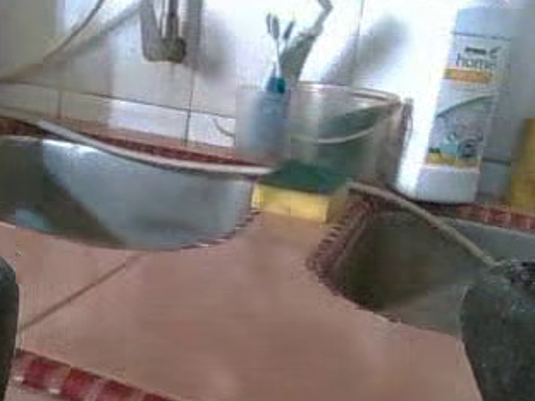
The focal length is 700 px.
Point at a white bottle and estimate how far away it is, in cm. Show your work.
Location: (461, 80)
Opposite edges: (422, 72), (499, 91)
Apparent span = √((499 − 422)² + (91 − 72)²) = 79 px
Real span ≈ 7.3 cm
Depth = focal length × real span / apparent span = 700 × 7.3 / 79 = 64.7 cm
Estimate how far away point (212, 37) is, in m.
0.825
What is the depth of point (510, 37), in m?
0.633
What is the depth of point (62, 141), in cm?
85.1
